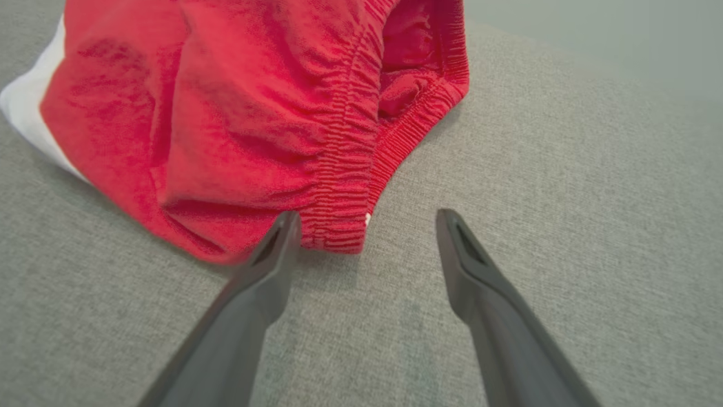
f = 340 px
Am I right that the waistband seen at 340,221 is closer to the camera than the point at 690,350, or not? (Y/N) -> Y
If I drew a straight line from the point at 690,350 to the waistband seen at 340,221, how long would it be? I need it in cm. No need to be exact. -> Measured in 3D, the distance from the point at 690,350 to the waistband seen at 340,221 is 16cm.
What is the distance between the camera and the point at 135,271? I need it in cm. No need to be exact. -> The point at 135,271 sits 12cm from the camera.
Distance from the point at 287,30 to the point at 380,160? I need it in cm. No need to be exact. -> The point at 380,160 and the point at 287,30 sit about 7cm from each other.
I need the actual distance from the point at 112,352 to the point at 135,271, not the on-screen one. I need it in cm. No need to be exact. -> A straight line from the point at 112,352 to the point at 135,271 would be 3cm long.
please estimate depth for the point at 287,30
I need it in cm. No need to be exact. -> The depth at the point at 287,30 is 11cm.
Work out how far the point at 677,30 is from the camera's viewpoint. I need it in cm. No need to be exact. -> The point at 677,30 is at a depth of 50cm.
